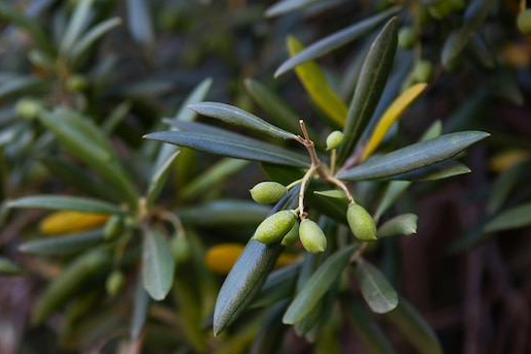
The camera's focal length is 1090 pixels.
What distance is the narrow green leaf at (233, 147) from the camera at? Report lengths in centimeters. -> roughly 34.0 cm
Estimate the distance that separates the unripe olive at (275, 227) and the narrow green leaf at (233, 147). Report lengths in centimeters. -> roughly 4.0 cm
